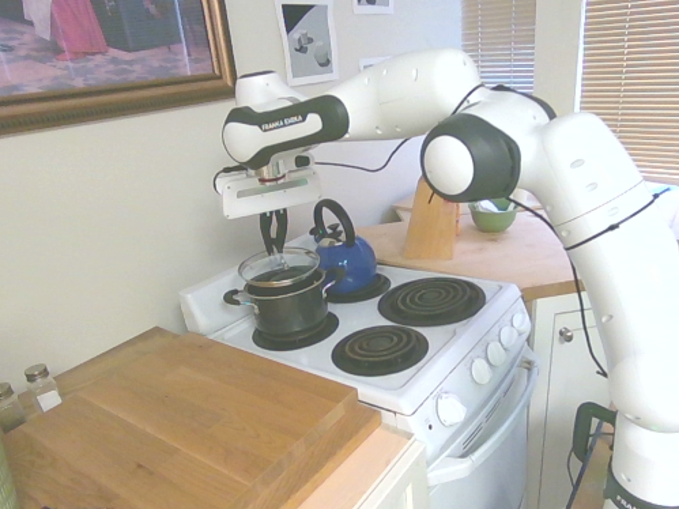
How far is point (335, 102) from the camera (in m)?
0.74
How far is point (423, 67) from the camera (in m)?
0.67
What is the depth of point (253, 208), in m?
1.04
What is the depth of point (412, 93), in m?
0.68
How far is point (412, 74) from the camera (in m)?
0.68
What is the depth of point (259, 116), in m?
0.81
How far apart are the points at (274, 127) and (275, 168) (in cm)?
20.0
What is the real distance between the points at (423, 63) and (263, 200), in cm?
47.3
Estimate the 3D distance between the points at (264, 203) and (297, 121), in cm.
29.9
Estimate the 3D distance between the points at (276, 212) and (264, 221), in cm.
2.9
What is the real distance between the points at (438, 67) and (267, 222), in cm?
52.5
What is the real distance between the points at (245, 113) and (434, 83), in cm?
31.9
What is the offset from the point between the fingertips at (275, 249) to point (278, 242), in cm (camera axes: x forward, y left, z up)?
-1.6, -0.8, 1.3
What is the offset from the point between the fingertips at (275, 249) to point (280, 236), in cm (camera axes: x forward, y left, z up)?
-2.0, -1.5, 2.6
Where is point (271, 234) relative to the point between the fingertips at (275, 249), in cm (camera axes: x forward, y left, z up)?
-3.2, 0.2, 2.8
